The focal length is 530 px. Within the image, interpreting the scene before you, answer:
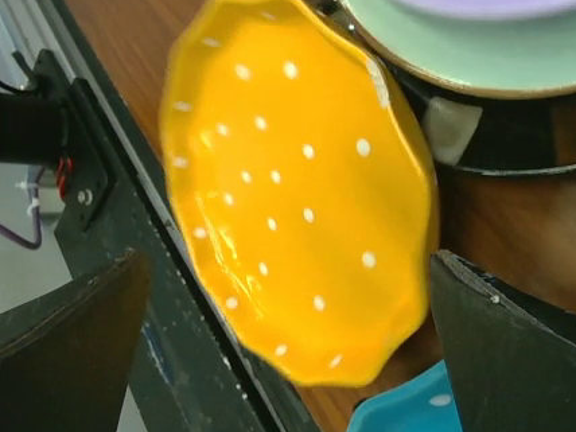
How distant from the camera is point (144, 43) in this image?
1.383 ft

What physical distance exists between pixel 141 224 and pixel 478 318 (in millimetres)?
346

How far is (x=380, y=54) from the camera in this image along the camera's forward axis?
0.695ft

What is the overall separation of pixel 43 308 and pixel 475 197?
0.190 metres

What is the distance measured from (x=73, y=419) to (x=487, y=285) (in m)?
0.086

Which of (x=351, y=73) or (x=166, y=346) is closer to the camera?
(x=351, y=73)

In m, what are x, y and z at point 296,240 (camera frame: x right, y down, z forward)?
(0.005, 0.012, 0.277)

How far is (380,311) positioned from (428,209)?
0.198ft

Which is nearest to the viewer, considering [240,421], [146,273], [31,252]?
[146,273]

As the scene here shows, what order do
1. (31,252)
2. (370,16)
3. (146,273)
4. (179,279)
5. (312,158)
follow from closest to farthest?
1. (146,273)
2. (370,16)
3. (312,158)
4. (179,279)
5. (31,252)

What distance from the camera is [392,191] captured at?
21.6cm

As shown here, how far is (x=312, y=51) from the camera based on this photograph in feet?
0.765

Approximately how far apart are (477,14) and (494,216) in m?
0.093

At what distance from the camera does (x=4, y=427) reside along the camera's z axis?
2.98 inches

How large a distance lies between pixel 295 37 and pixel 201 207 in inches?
5.36

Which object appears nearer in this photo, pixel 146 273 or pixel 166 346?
pixel 146 273

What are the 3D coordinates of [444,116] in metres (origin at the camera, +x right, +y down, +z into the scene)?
(0.064, -0.041, 0.213)

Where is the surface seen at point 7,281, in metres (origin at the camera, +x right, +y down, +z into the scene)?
(-0.320, 0.075, 0.605)

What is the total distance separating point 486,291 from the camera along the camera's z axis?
10.8 cm

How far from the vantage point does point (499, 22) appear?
16.9 centimetres

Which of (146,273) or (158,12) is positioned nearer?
(146,273)

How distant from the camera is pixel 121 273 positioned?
124 millimetres

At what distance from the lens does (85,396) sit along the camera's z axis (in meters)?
0.104
